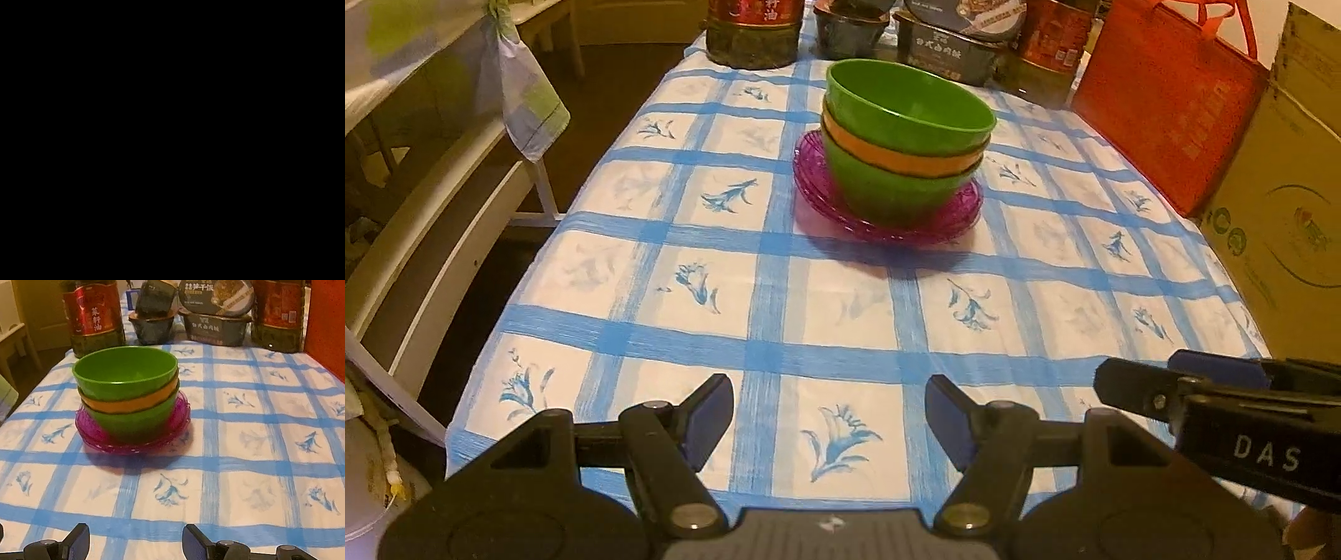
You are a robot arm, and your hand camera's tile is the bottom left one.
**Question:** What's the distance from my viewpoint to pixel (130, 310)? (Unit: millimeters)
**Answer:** about 1148 mm

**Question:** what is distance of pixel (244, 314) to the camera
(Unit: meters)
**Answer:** about 0.702 m

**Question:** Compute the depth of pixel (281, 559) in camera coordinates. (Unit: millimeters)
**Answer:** about 78 mm

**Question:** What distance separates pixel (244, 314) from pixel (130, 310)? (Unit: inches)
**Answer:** about 24.0 in

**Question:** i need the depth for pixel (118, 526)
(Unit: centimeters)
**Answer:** about 32.4 cm

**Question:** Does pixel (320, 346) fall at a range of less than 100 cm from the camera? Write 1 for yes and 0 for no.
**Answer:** 1

